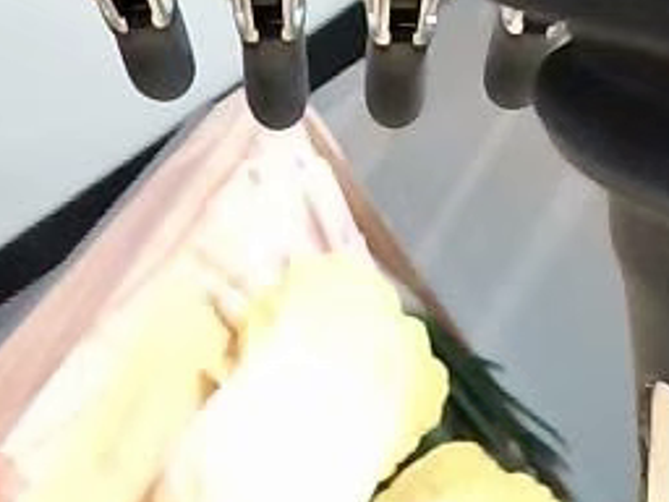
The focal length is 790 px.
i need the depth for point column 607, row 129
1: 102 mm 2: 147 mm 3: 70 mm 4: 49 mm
3
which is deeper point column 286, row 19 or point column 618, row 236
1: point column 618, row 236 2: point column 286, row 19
2
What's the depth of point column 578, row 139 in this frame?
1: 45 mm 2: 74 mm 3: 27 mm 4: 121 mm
2
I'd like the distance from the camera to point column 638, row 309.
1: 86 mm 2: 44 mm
1
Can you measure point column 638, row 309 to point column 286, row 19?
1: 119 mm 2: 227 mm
1
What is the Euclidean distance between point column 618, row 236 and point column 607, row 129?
15 mm
